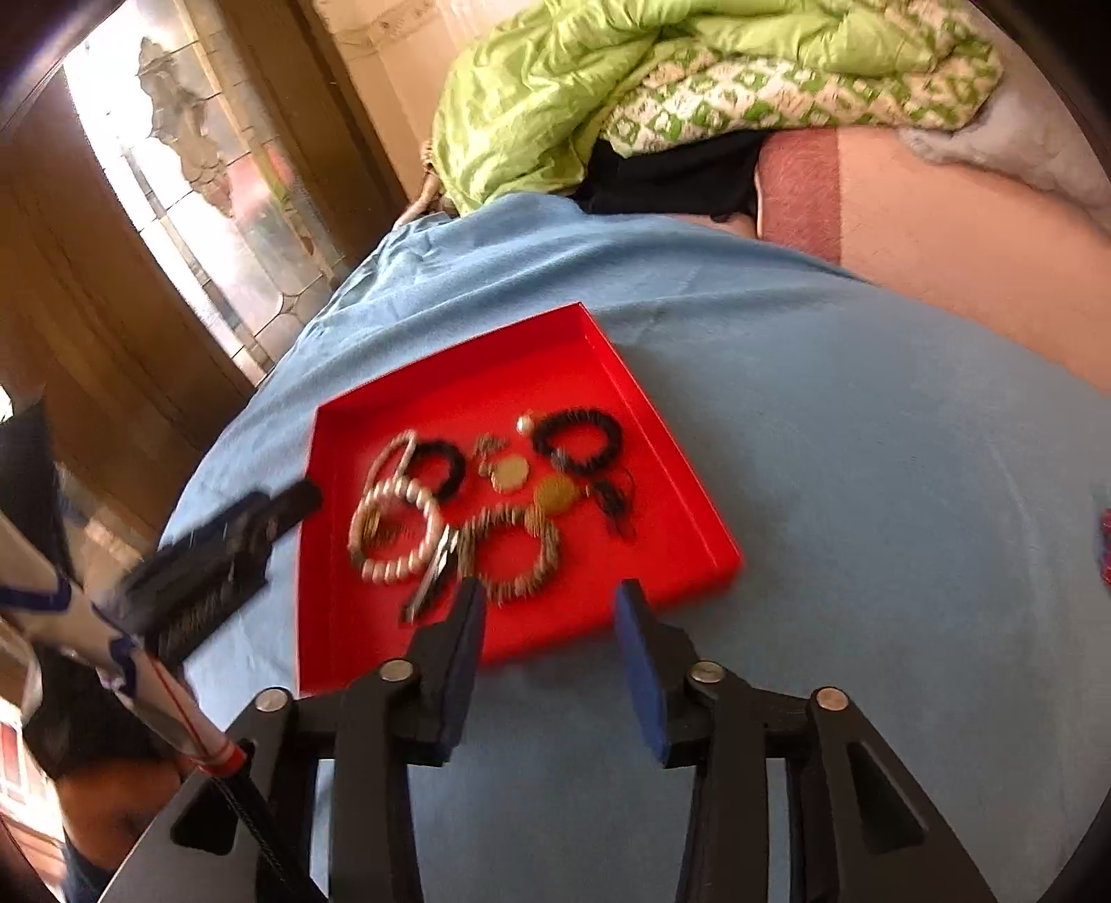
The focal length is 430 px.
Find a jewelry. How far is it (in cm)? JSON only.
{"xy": [576, 415], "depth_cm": 27.8}
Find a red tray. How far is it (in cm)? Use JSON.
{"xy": [549, 362], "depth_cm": 32.5}
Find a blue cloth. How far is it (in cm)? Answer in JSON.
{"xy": [908, 478], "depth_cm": 19.7}
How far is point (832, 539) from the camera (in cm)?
19.5
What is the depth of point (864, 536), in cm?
18.9
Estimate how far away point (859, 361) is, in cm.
26.0
